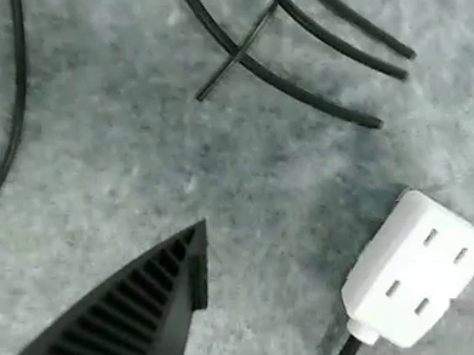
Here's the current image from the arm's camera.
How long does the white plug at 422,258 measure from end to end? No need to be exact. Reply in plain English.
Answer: Around 6cm long.
